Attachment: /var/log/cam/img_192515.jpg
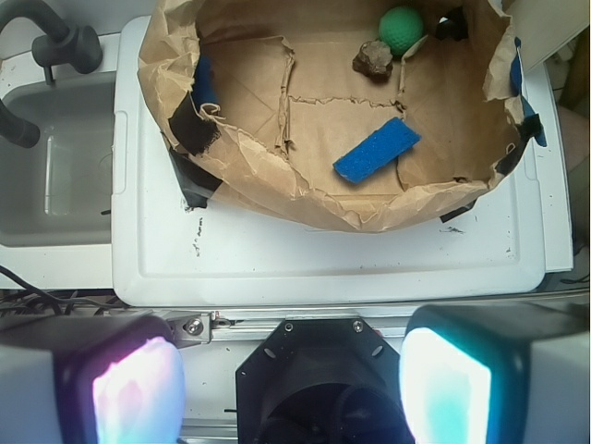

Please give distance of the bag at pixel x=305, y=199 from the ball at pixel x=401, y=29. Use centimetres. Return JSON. {"result_cm": 21.4}
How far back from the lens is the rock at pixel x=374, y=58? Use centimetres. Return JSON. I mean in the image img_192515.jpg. {"result_cm": 26.7}
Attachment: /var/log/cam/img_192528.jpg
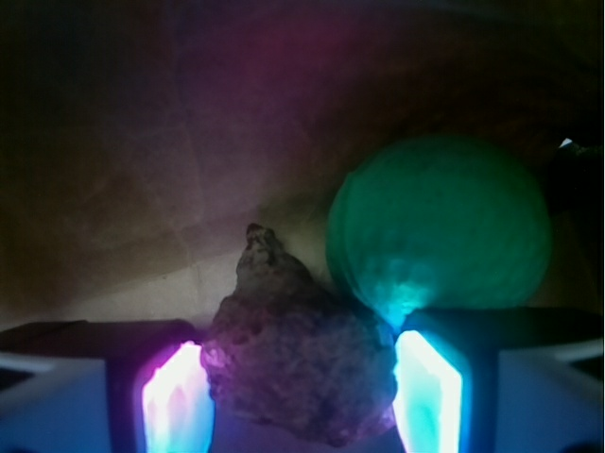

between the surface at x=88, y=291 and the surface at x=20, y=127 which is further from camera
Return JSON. {"result": "surface at x=88, y=291"}
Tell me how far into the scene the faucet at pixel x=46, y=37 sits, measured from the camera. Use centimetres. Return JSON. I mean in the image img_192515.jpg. {"result_cm": 27.4}
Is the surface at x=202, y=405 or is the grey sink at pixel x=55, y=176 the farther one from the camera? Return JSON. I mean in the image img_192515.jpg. {"result": "grey sink at pixel x=55, y=176"}
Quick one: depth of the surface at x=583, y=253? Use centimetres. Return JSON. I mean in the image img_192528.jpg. {"result_cm": 7.6}
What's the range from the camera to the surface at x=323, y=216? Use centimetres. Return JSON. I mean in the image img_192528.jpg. {"result_cm": 7.2}
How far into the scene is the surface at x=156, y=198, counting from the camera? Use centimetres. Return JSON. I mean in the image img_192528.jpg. {"result_cm": 6.0}
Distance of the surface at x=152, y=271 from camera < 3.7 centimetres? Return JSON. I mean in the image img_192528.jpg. {"result": false}
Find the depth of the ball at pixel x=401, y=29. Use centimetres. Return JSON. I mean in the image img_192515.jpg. {"result_cm": 26.3}
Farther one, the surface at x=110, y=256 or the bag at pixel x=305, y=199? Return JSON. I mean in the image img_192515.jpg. {"result": "surface at x=110, y=256"}
